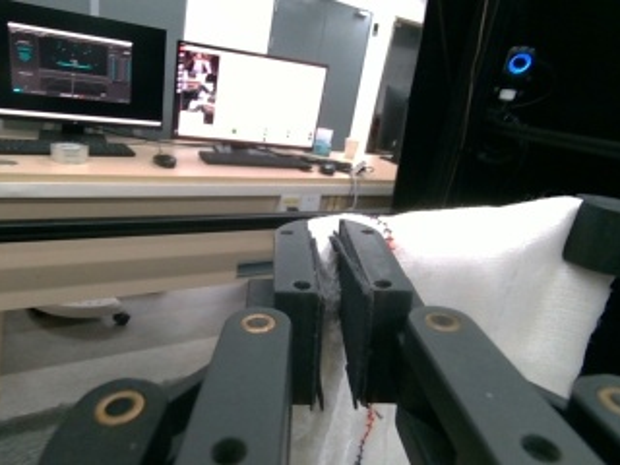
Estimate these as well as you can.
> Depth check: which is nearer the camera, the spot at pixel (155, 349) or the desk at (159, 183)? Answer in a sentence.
Pretty sure it's the desk at (159, 183).
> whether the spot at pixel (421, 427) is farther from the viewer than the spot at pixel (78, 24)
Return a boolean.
False
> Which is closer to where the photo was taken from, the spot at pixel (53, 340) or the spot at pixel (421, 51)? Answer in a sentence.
It looks like the spot at pixel (421, 51) is nearer.
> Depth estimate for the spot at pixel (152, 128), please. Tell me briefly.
Looks like 5.1 feet.
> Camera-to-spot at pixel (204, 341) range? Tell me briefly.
Maybe 5.6 feet.
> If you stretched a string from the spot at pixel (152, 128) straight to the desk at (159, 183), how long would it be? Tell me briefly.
Somewhere around 1.4 feet.
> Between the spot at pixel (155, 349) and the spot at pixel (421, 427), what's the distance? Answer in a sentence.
They're about 5.6 feet apart.
